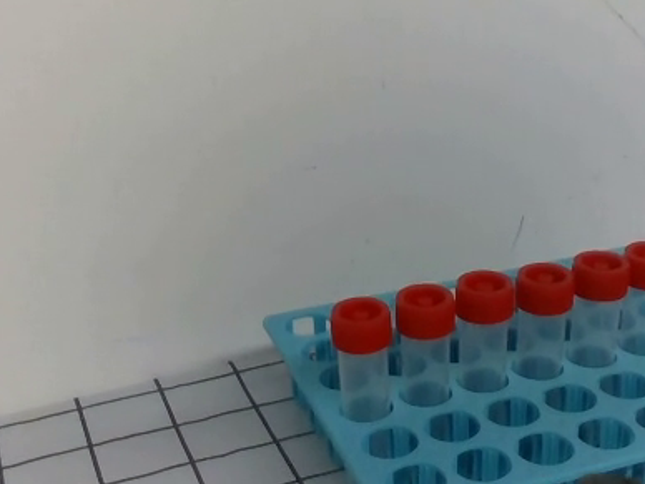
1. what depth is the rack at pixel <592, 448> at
19.1 inches
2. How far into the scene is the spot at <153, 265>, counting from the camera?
25.6 inches
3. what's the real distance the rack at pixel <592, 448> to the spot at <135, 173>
12.4 inches
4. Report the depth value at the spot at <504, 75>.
26.4 inches
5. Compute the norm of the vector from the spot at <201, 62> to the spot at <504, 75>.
7.9 inches
